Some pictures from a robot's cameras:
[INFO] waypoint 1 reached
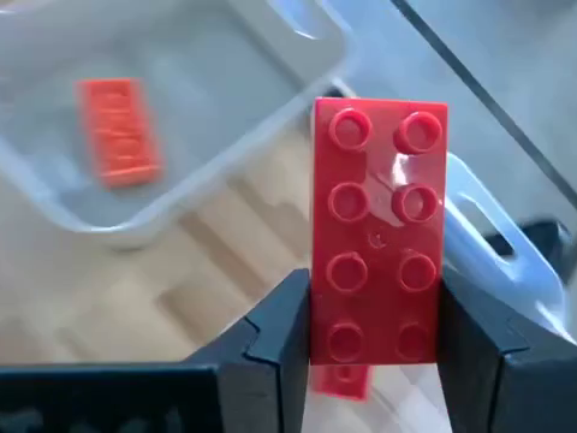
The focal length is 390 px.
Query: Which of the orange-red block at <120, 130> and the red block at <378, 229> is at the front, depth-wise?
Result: the red block
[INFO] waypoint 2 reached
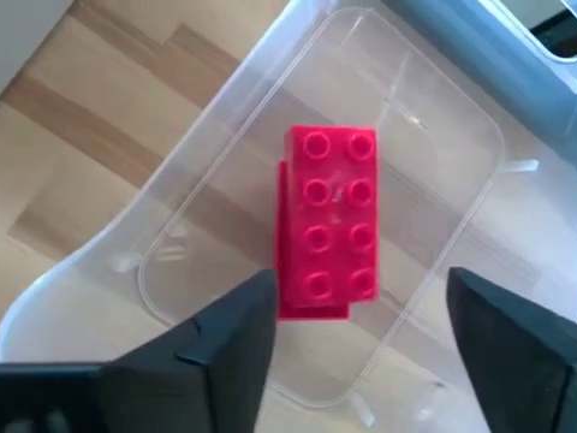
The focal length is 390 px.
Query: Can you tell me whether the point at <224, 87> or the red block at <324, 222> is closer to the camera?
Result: the red block at <324, 222>
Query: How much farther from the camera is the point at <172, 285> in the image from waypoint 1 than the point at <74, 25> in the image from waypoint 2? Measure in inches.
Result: 3.3 in
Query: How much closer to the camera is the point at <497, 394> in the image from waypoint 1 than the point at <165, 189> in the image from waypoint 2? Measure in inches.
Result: 4.6 in
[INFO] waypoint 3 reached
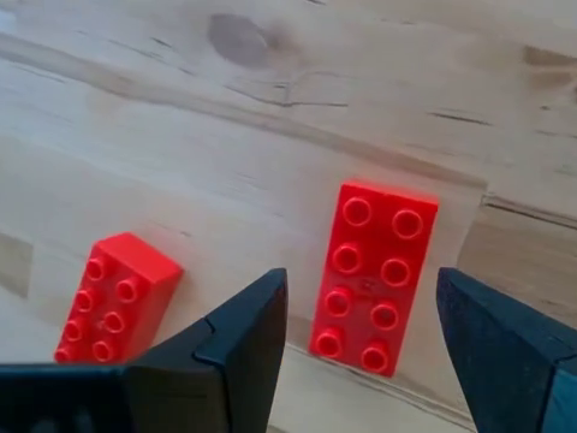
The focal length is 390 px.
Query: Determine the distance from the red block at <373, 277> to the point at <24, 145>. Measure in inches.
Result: 6.8 in
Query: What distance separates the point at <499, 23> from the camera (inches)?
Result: 4.6 in
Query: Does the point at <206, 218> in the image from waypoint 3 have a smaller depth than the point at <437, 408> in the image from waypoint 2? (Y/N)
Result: Y
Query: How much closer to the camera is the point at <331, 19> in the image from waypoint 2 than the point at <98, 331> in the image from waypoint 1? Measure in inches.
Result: 2.0 in
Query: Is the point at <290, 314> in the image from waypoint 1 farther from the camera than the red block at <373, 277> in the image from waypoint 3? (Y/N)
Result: N
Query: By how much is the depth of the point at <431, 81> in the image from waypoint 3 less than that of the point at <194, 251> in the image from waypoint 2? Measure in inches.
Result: 2.1 in
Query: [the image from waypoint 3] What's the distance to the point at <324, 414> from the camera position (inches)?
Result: 6.5 in
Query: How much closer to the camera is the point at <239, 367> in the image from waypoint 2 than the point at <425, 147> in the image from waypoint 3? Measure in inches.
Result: 2.2 in
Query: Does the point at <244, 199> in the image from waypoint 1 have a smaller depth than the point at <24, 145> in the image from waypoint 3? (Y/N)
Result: N
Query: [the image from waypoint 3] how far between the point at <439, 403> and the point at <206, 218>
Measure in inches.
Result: 4.7 in
